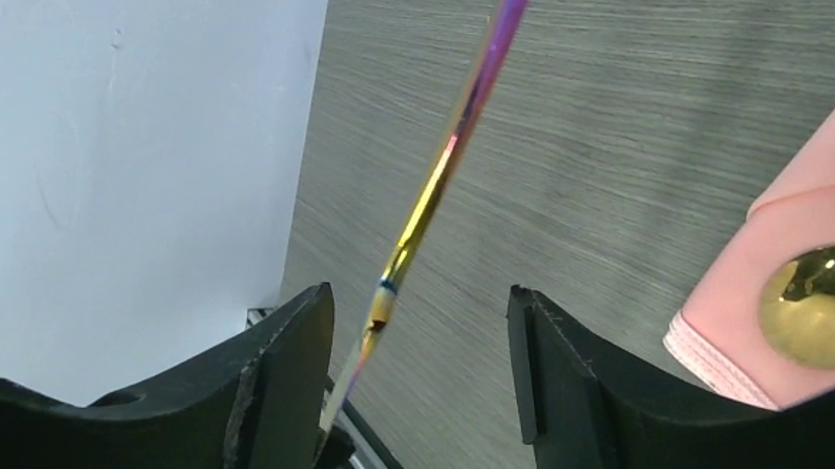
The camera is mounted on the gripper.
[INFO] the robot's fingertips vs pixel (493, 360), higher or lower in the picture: higher
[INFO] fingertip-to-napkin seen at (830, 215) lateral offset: 5.8 in right
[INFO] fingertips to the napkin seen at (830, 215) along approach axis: 2.1 in
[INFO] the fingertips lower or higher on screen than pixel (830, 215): lower
